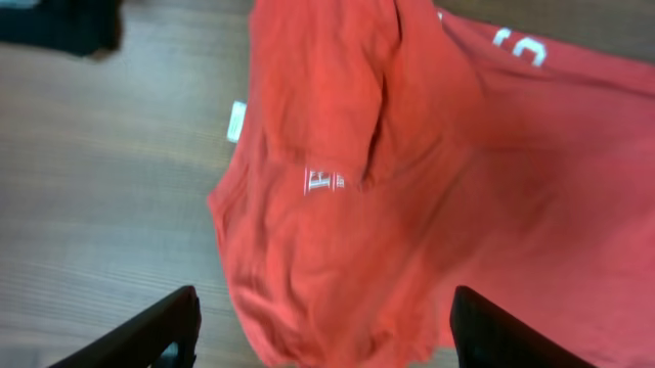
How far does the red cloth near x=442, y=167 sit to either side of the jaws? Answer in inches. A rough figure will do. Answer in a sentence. The horizontal offset in the image from the tool tip to the red cloth is 4 inches to the right.
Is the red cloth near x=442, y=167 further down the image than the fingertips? No.
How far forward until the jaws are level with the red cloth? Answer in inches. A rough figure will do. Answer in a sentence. The forward distance from the fingertips along the gripper's pointing direction to the red cloth is 9 inches.
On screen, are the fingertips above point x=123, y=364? Yes.
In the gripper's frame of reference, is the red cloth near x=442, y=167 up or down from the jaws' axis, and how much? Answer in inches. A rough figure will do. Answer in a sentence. In gripper coordinates, the vertical correction needed to align with the red cloth near x=442, y=167 is 2 inches down.
